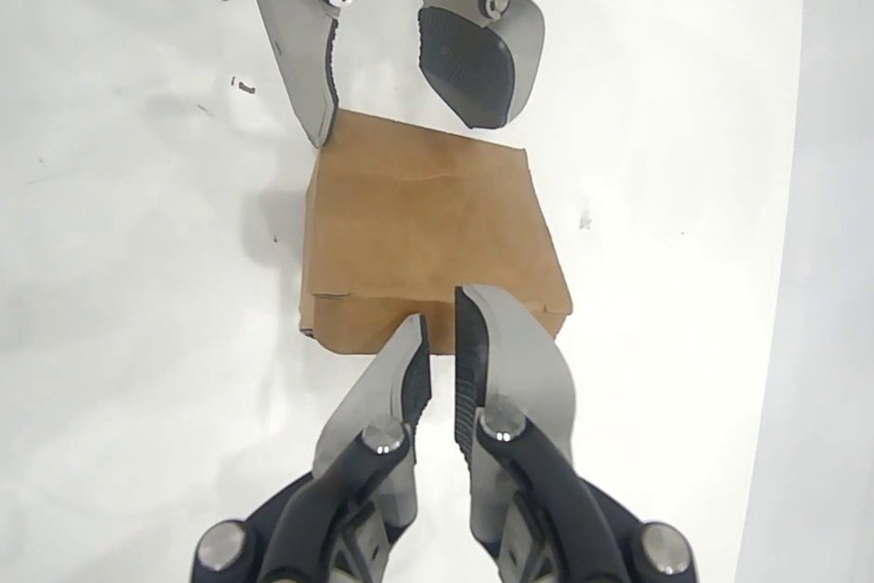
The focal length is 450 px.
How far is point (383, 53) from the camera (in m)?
0.239
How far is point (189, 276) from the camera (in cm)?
21.9
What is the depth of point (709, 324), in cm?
32.6
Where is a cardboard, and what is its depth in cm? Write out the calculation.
Location: (409, 214)
Endpoints: (305, 230), (551, 242)
Size in pixels = √((551 − 305)² + (242 − 230)²) = 246 px
Real size ≈ 7.6 cm
Depth = focal length × real size ÷ size in pixels = 450 × 7.6 ÷ 246 = 13.9 cm
